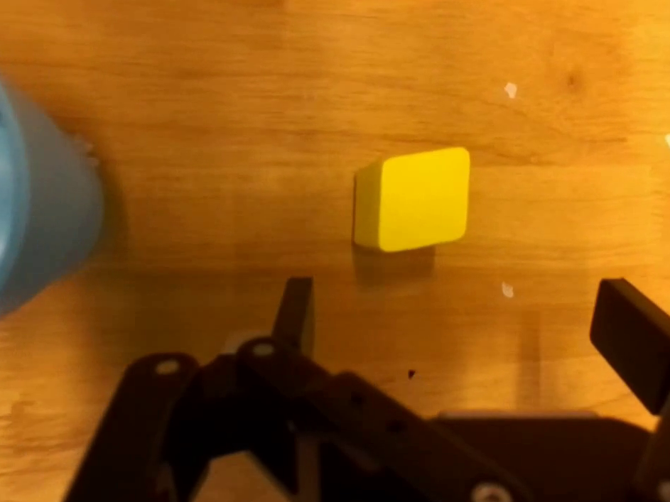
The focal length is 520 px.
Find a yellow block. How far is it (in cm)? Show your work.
Pixel: (414, 185)
Endpoints: (405, 156), (418, 247)
Apparent span = √((418 - 405)² + (247 - 156)²) = 92 px
Real span ≈ 2.9 cm
Distance from the camera = focal length · real span / apparent span = 520 · 2.9 / 92 = 16.4 cm
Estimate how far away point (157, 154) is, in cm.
18.5
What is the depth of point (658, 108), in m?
0.216
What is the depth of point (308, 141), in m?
0.193
